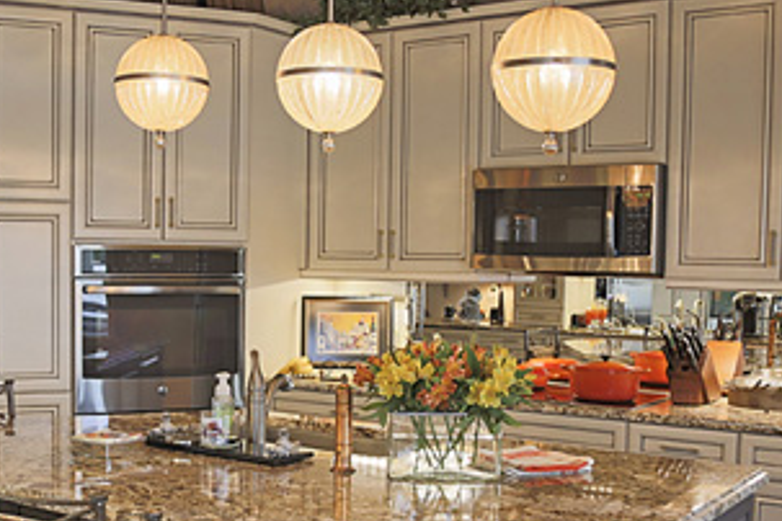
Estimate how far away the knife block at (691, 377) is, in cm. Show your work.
Edge pixels: (705, 348), (705, 404)
Actual span ≈ 21.2 cm
Span in pixels = 404 - 348 = 56 px
Focal length ≈ 1160 px
Depth = focal length · actual span / span in pixels = 1160 · 21.2 / 56 = 439.1 cm
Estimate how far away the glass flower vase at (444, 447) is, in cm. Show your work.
Edge pixels: (387, 446), (501, 446)
Actual span ≈ 27.6 cm
Span in pixels = 501 - 387 = 114 px
Depth = focal length · actual span / span in pixels = 1160 · 27.6 / 114 = 280.8 cm
